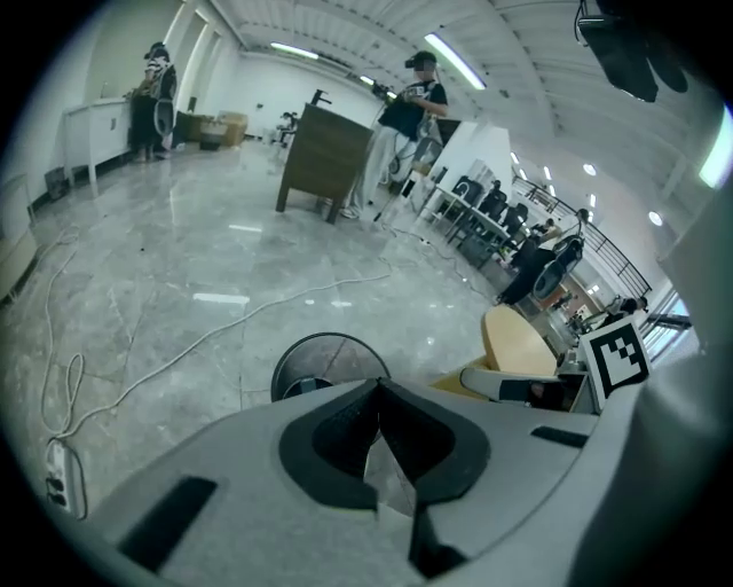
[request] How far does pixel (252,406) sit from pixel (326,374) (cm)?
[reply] 23.5
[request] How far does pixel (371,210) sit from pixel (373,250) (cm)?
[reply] 109.0
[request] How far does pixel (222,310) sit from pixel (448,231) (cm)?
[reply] 379.4
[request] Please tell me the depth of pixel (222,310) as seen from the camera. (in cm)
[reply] 49.9
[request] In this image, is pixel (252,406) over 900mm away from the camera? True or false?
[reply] False.
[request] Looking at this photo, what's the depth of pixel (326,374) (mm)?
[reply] 489
